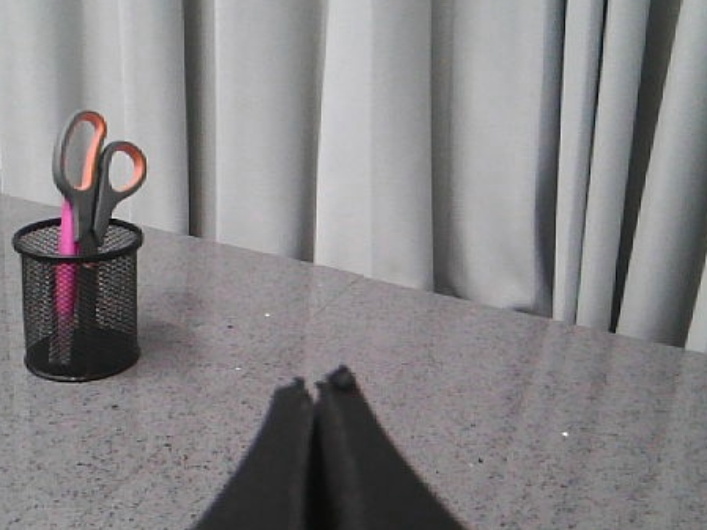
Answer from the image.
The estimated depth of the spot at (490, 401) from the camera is 22.4 inches.
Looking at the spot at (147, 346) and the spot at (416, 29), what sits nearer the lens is the spot at (147, 346).
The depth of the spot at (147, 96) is 31.6 inches.
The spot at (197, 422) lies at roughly 20.0 inches from the camera.
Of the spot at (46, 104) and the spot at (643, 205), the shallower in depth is the spot at (643, 205).
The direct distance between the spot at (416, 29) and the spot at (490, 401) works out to 13.4 inches.
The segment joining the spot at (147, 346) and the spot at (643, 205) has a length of 16.8 inches.
